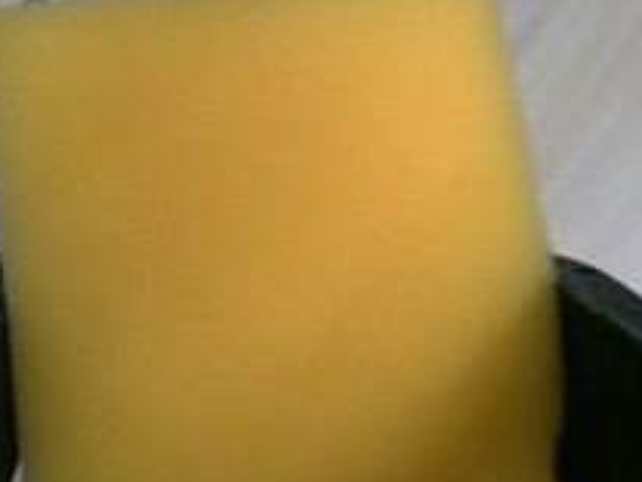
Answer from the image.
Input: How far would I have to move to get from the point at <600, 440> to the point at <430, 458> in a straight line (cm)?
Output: 1.9cm
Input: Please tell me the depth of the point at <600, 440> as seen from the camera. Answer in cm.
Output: 8.2cm
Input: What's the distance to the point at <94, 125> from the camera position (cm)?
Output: 7.7cm
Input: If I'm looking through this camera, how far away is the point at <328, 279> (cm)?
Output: 8.0cm
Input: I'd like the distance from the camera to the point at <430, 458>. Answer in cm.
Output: 8.1cm
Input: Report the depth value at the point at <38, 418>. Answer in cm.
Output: 7.5cm
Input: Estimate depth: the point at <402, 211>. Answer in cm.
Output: 8.2cm
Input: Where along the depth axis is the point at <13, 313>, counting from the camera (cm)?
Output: 7.6cm
